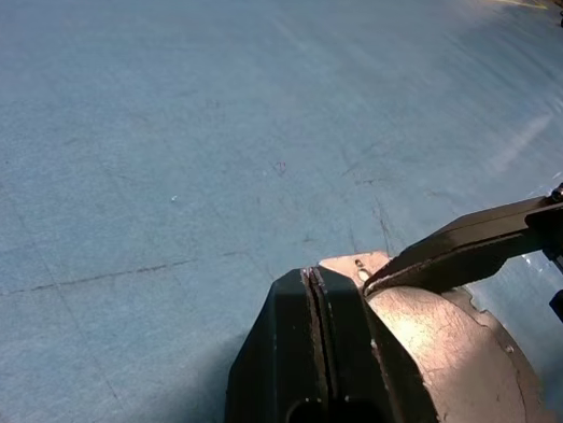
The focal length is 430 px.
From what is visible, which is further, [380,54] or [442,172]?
[380,54]

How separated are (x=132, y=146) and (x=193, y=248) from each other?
0.061 metres

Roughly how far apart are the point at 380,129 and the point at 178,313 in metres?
0.200

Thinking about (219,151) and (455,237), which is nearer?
(455,237)

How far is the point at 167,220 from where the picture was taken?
173mm

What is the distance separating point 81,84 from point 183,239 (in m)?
0.104

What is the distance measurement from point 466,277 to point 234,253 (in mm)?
87

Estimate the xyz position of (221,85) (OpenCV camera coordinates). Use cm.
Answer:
(-3.6, -7.5, 25.6)

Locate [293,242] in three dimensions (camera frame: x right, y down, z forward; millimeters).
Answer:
(5, 14, 190)

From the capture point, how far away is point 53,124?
0.608ft

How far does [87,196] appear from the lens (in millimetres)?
167

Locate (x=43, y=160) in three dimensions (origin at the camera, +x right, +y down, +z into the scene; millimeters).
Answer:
(-97, -21, 170)

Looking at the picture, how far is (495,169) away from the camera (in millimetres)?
319

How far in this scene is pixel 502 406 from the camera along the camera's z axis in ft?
0.384

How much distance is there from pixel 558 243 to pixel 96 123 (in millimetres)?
194

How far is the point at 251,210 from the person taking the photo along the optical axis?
0.195m

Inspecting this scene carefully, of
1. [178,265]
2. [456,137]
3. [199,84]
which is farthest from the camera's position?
[456,137]

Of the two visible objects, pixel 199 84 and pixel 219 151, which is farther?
pixel 199 84

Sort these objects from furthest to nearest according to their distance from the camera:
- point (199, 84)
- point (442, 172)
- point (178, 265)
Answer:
point (442, 172), point (199, 84), point (178, 265)

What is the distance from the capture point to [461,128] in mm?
345

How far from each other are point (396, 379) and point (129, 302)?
105 millimetres

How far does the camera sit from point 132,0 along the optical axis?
0.286 metres

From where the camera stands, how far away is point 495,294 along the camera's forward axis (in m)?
0.224
